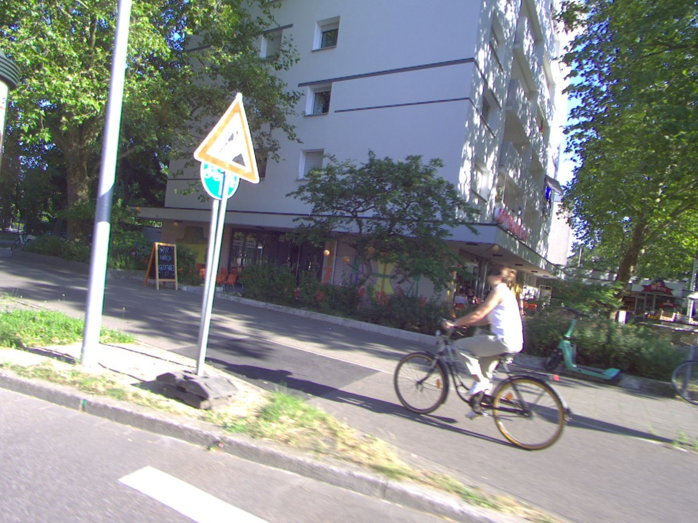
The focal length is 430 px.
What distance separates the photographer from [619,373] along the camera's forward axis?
7329 millimetres

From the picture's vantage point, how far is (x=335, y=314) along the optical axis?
422 inches

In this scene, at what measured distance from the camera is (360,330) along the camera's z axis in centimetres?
995

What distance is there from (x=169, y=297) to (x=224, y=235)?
986 centimetres

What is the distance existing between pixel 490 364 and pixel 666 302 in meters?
43.5

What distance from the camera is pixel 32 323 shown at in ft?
20.9

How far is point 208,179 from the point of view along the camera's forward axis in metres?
5.04

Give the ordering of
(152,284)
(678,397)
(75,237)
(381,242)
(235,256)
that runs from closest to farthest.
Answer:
1. (678,397)
2. (381,242)
3. (152,284)
4. (75,237)
5. (235,256)

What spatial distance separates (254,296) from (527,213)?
22545 mm

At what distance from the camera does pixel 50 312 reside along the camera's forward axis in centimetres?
751

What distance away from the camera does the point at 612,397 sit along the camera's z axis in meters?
6.57

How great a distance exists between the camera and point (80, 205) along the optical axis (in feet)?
51.0

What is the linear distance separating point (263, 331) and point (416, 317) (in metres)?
3.39

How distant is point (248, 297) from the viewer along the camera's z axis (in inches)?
481

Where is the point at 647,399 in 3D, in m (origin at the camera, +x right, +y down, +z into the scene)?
(4.63, 2.07, 6.74)

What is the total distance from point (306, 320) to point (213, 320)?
8.16 feet

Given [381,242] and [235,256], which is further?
[235,256]

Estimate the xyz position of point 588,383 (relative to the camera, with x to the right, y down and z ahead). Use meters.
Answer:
(4.08, 2.01, 7.41)

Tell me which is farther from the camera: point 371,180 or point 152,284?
point 152,284

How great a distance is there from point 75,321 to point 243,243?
15.0 meters

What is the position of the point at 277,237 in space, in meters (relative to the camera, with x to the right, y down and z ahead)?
(-3.30, -1.03, 19.64)

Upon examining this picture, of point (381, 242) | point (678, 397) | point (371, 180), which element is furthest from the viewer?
point (381, 242)

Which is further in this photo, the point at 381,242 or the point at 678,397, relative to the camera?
the point at 381,242
